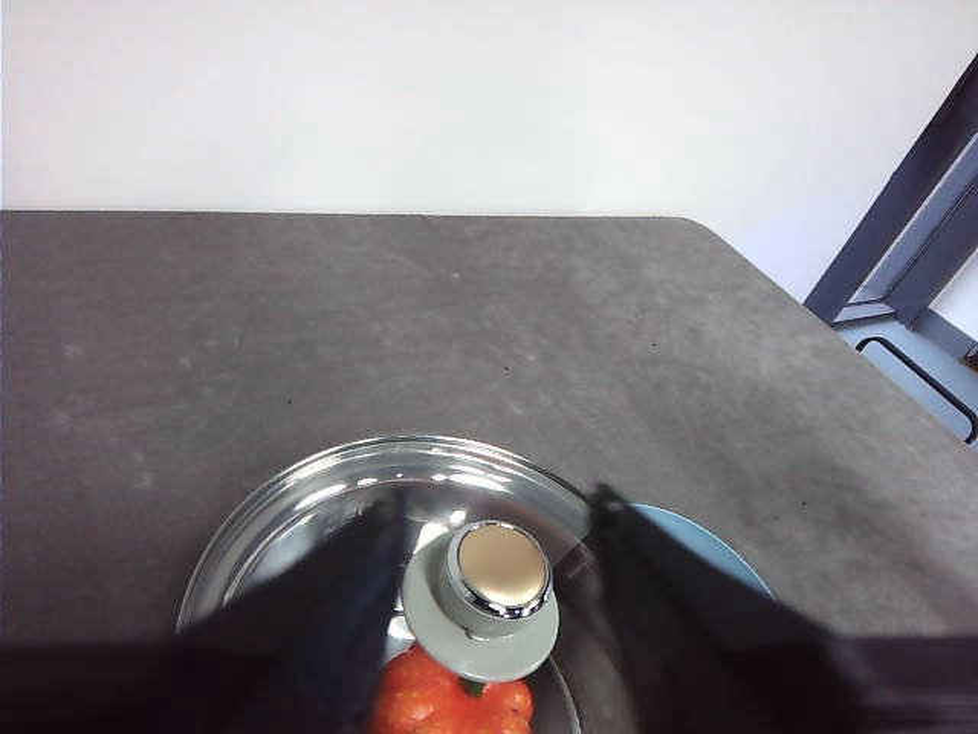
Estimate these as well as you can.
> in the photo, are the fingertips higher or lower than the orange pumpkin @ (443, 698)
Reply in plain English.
The fingertips are higher in the photo.
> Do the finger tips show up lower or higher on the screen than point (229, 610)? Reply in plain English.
In the picture, the finger tips appear higher than point (229, 610).
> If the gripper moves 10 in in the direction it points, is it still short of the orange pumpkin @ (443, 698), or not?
No
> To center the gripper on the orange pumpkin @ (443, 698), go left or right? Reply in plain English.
Left for the orange pumpkin @ (443, 698).
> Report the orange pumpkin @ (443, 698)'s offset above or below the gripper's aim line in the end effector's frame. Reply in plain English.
The gripper should go 7.3 in down.
